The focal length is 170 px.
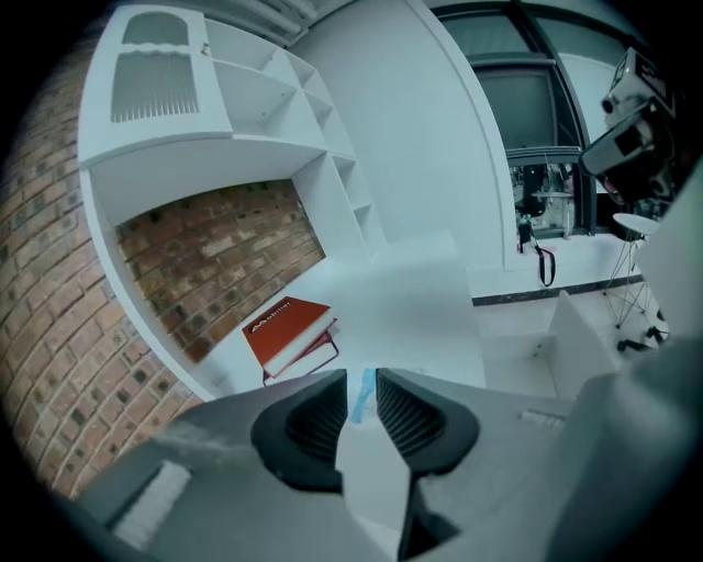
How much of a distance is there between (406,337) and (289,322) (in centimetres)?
24.4

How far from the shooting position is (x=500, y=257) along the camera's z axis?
37.81 inches

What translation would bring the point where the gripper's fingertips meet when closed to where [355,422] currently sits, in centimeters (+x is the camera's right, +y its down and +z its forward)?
(-1.0, 13.7, 8.0)

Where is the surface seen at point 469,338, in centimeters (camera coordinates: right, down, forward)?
(18.5, 9.0, 23.5)

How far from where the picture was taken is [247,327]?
1.296ft

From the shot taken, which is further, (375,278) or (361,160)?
(361,160)

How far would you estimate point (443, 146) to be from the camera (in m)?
0.751

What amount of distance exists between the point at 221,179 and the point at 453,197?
117.0 centimetres

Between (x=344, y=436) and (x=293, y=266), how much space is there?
0.689 metres

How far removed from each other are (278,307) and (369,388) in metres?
0.329

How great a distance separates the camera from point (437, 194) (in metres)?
0.917

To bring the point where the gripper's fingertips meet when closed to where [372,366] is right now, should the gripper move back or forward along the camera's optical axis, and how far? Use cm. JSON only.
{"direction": "forward", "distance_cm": 15.7}

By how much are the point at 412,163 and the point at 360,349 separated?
1095 mm

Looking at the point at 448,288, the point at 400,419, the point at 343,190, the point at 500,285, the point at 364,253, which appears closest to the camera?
the point at 400,419

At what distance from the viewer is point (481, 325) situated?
1074mm

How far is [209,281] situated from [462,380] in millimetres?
676

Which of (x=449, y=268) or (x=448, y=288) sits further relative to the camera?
(x=449, y=268)

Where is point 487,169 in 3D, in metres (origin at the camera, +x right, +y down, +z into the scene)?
(0.784, -0.694, 0.724)

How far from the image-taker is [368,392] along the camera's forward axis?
225 mm

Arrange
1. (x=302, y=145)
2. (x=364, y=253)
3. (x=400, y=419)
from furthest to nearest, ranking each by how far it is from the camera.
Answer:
(x=364, y=253) > (x=302, y=145) > (x=400, y=419)

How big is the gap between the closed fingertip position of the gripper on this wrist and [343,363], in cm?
20.9

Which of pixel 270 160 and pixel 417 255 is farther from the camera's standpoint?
pixel 417 255

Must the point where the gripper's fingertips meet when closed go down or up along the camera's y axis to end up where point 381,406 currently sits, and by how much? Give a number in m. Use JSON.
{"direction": "down", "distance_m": 0.028}

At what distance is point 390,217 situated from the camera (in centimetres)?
110.4

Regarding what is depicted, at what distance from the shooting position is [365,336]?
340 millimetres

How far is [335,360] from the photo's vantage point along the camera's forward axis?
306 mm

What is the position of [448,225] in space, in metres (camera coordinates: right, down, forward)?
(0.615, -0.395, 0.996)
